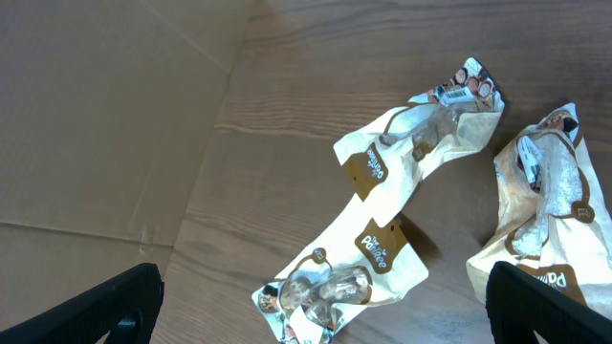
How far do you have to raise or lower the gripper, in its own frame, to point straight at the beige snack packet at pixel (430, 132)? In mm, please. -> Move the gripper 53 millimetres down.
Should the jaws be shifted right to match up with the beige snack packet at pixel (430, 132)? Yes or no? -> Yes
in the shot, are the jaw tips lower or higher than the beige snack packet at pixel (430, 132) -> In the shot, the jaw tips appear lower than the beige snack packet at pixel (430, 132).
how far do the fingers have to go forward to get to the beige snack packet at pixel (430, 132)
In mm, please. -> Around 301 millimetres to go.
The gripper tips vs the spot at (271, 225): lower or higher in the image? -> In the image, the gripper tips appear lower than the spot at (271, 225).
